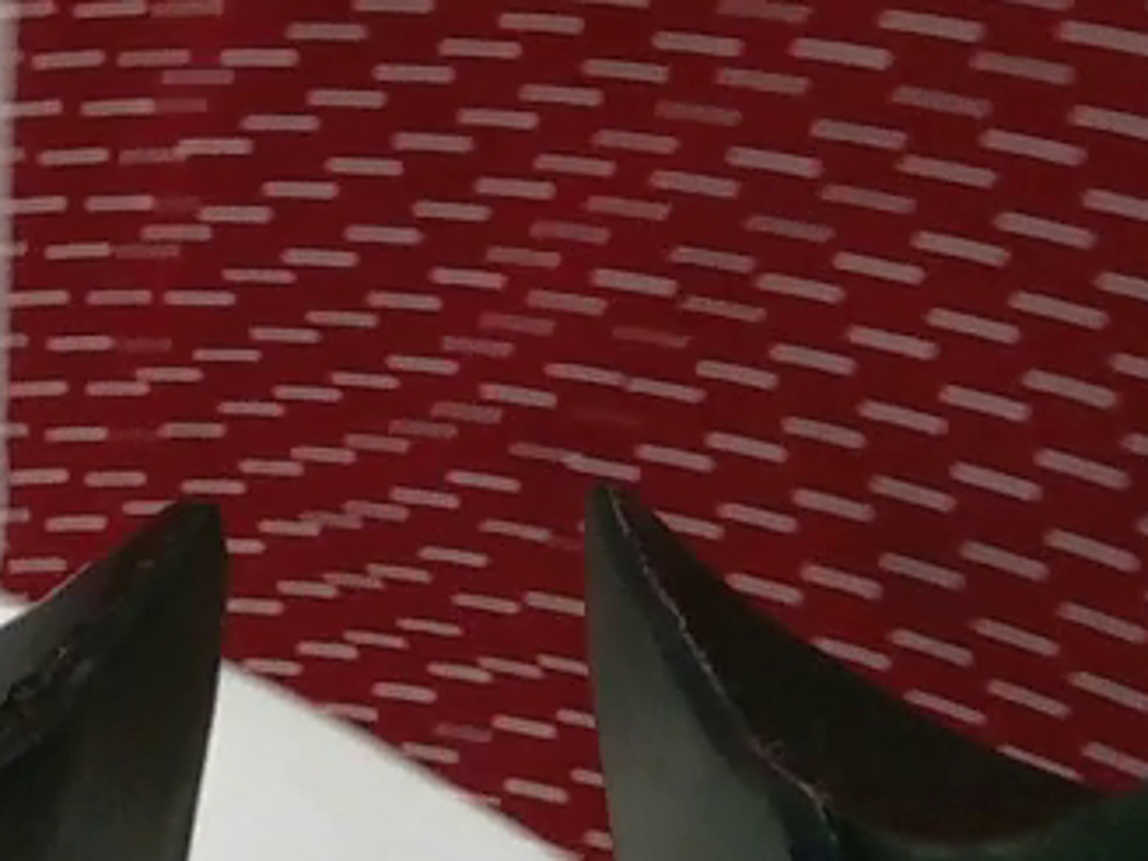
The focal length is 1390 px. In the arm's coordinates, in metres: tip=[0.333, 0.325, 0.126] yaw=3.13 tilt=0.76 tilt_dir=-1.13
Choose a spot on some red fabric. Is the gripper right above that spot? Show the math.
Red fabric: pixel (859, 29)
Where the gripper would land: (626, 357)
Error right in the picture ≈ 0.035 m
Error up in the picture ≈ 0.052 m
Picture right, in the arm's axes = (cos(yaw), sin(yaw)) = (cos(3.13), sin(3.13)) = (-1.000, 0.012)
Picture up, in the arm's axes = (-sin(yaw), cos(yaw)) = (-0.012, -1.000)
Move = error right · picture right + error up · picture up = 0.035 · (-1.000, 0.012) + 0.052 · (-0.012, -1.000) = (-0.036, -0.052) m
New position = tip + move = (0.333, 0.325) + (-0.036, -0.052) = (0.297, 0.273) m
Distance to move = √((-0.036)² + (-0.052)²) = 0.063 m
Lined up (within 0.02 m)? 0.063 ≥ 0.02, so no
